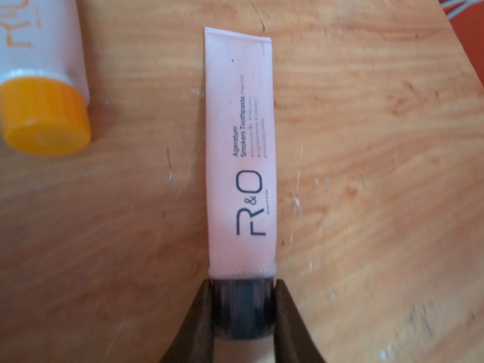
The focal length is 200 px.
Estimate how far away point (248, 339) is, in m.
0.077
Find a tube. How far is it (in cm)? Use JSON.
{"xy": [242, 215], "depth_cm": 10.0}
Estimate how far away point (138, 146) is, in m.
0.112
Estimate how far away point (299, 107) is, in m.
0.154
